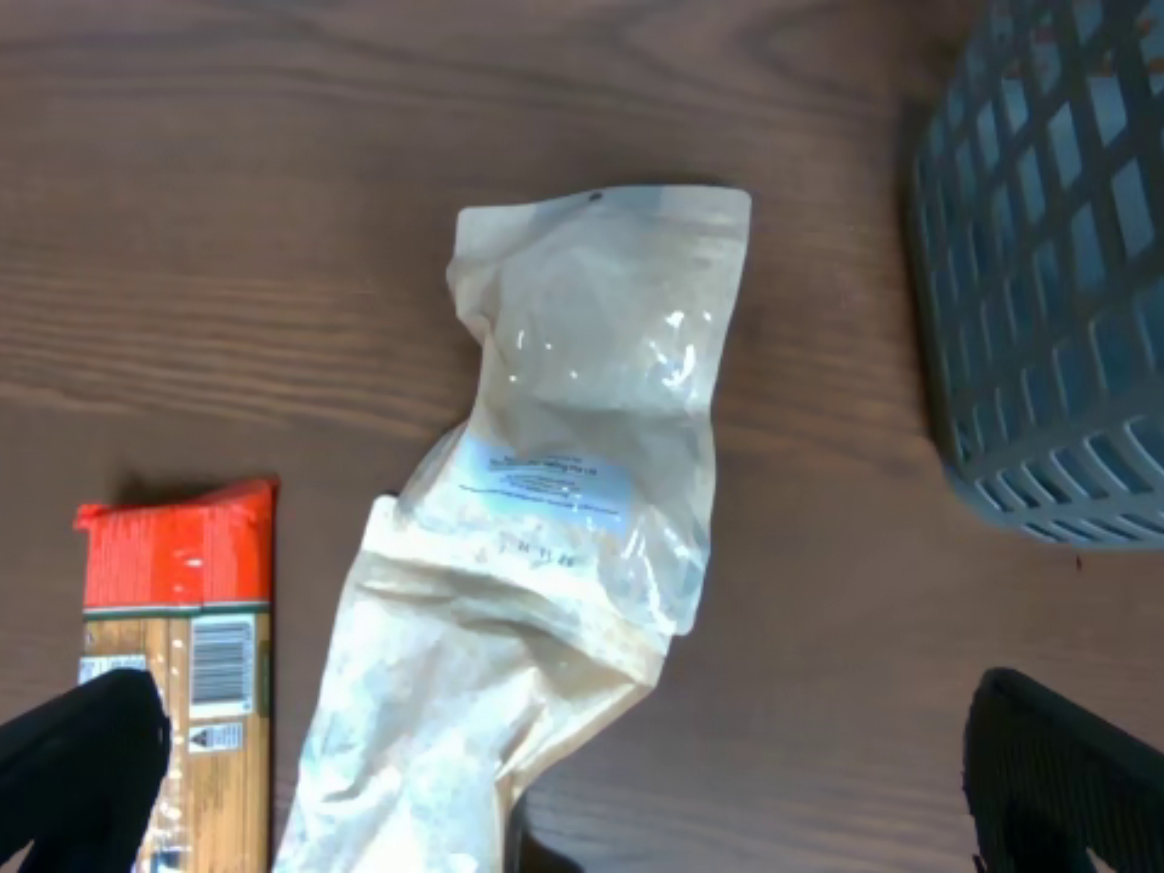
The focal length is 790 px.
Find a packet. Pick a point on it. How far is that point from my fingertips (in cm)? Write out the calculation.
Where the fingertips would meet: at (526, 716), depth ≈ 9.5 cm
Packet: at (520, 595), depth ≈ 35.9 cm
Forward = object depth - fingertip depth = 35.9 - 9.5 = 26.4 cm
Right of the fingertips ≈ -0.6 cm
Down from the fingertips ≈ 3.8 cm
Distance = √(forward² + right² + down²) = √(26.4² + (-0.6)² + 3.8²) = 26.7 cm
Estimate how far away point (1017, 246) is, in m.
0.288
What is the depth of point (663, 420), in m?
0.366
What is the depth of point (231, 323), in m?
0.419
